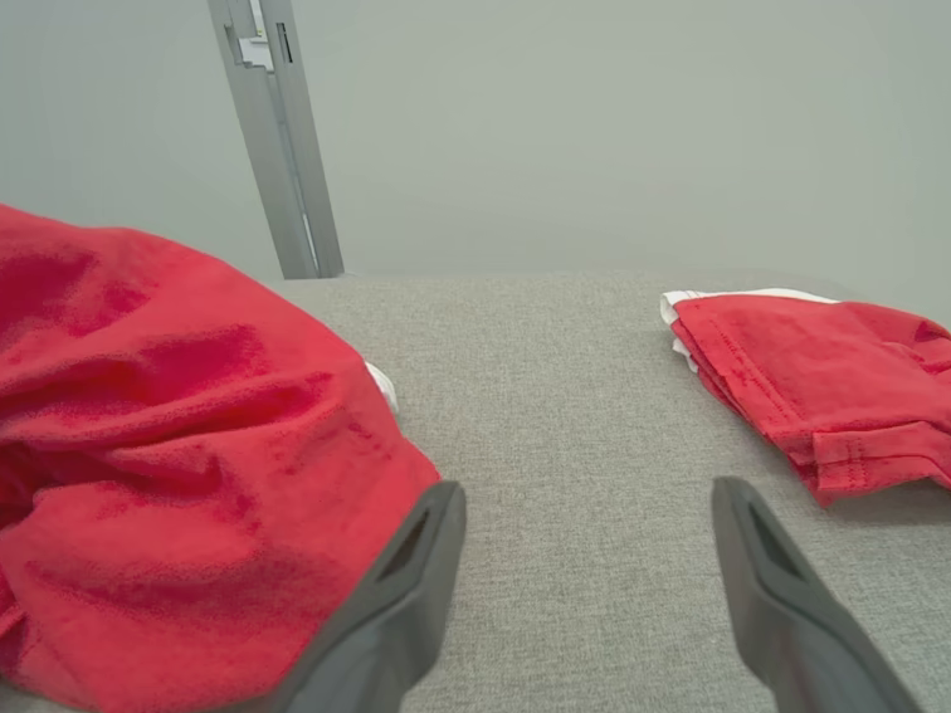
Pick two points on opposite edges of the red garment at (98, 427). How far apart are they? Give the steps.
Actual span ≈ 13.9 cm
Opposite edges: (98, 229), (98, 711)
Apparent span = 711 - 229 = 482 px
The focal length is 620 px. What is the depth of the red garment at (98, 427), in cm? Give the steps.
Depth = focal length · actual span / apparent span = 620 · 13.9 / 482 = 17.9 cm
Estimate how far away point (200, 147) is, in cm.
61.3
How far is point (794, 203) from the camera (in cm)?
72.1
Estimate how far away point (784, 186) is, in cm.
70.8
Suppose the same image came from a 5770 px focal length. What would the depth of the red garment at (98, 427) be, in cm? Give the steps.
Depth = focal length · actual span / apparent span = 5770 · 13.9 / 482 = 166.4 cm
